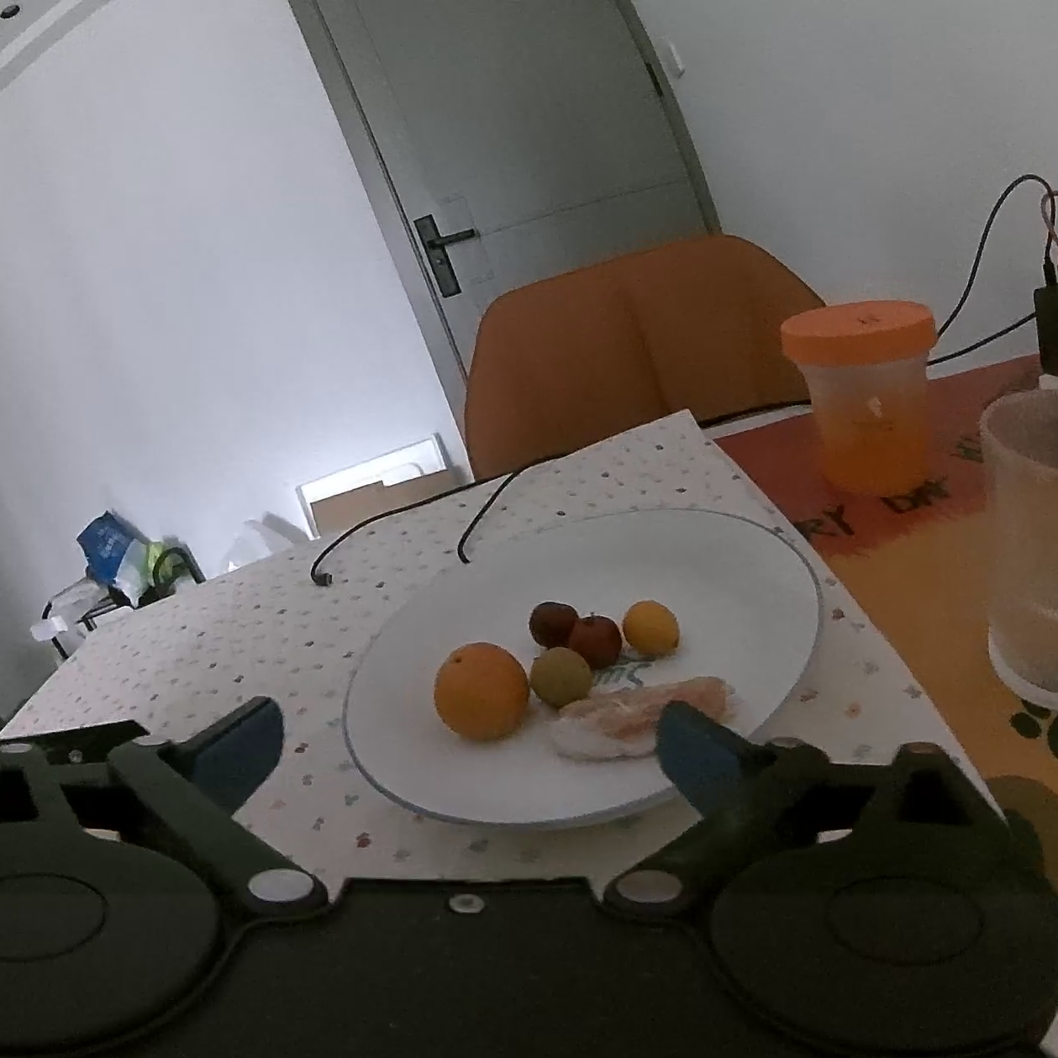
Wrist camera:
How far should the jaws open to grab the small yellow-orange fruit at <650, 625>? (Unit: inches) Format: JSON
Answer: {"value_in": 1}
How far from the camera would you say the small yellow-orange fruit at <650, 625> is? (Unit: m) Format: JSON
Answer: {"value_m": 0.27}
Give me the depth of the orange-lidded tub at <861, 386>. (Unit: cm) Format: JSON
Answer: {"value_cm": 29}
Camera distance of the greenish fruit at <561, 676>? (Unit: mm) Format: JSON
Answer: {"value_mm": 251}
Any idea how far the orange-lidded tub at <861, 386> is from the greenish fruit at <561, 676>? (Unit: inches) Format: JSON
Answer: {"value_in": 9}
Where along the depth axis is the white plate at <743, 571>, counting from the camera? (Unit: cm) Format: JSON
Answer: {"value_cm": 26}
